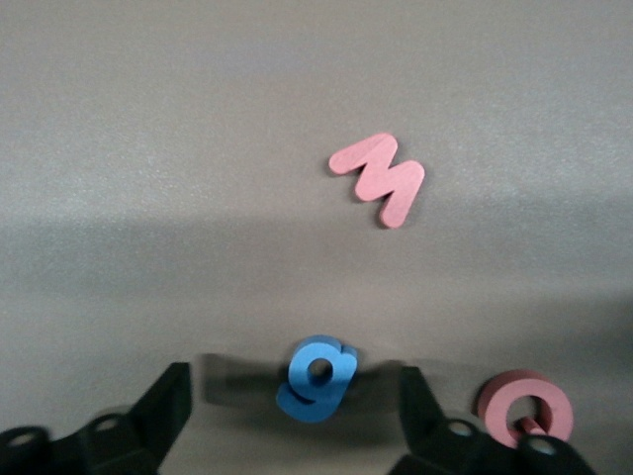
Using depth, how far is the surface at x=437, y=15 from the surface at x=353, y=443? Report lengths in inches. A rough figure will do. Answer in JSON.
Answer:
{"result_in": 7}
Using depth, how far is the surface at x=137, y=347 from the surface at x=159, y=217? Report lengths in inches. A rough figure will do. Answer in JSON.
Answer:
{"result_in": 2}
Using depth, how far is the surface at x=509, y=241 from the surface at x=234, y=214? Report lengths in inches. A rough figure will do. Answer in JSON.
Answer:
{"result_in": 4}
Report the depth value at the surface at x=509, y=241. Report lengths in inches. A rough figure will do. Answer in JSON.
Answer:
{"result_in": 6}
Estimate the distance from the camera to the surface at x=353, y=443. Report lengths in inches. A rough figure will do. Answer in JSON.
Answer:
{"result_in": 6}
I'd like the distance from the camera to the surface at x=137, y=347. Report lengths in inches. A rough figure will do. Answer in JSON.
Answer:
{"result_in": 6}
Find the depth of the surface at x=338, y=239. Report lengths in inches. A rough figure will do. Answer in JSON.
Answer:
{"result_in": 6}
